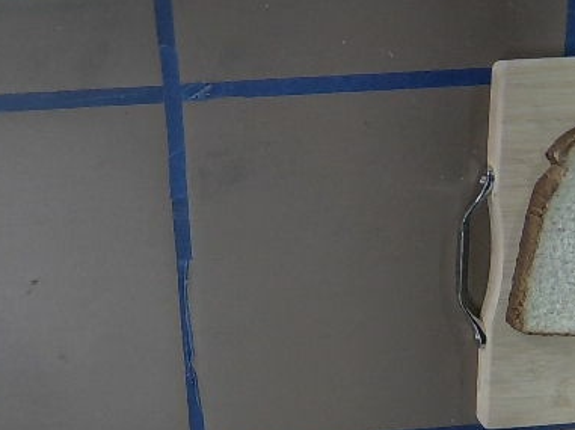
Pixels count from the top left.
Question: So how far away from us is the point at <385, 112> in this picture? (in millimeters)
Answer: approx. 423 mm

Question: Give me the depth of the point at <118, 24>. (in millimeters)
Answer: approx. 399 mm

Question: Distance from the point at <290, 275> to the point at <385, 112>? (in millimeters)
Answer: approx. 116 mm

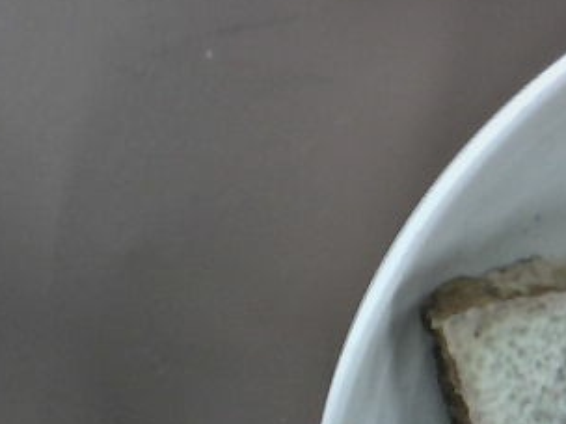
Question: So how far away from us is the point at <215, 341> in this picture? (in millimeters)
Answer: approx. 178 mm

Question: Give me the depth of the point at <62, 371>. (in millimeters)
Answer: approx. 176 mm

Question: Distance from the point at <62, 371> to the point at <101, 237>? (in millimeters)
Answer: approx. 30 mm

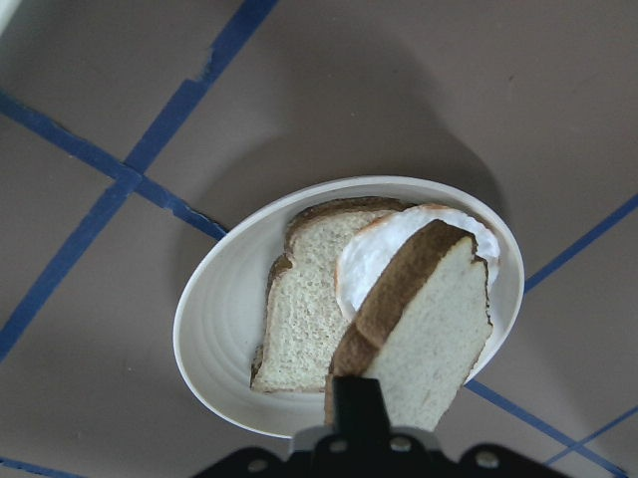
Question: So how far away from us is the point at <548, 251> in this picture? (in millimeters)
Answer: approx. 291 mm

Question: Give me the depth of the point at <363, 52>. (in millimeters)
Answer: approx. 200 mm

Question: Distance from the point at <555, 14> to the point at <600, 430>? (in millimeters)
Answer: approx. 412 mm

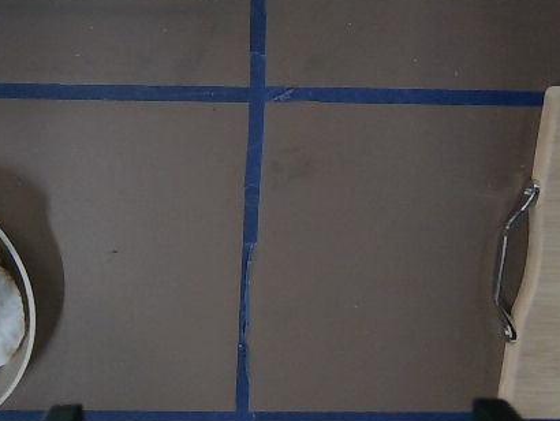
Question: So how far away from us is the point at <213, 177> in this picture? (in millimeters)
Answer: approx. 422 mm

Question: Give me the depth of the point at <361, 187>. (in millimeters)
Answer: approx. 435 mm

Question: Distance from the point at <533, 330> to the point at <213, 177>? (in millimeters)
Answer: approx. 247 mm

